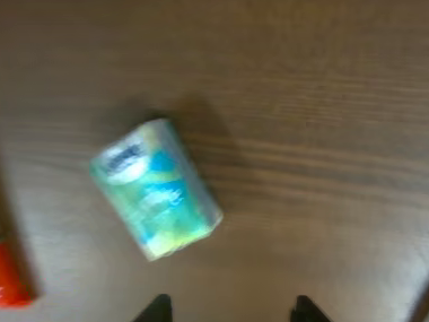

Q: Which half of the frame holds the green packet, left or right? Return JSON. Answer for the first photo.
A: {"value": "left"}
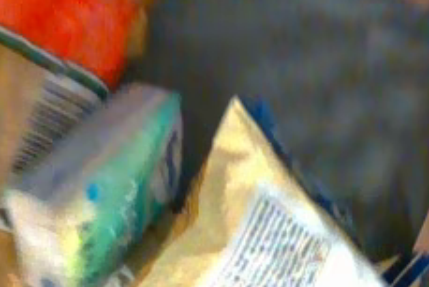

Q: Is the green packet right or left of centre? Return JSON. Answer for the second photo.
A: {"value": "left"}
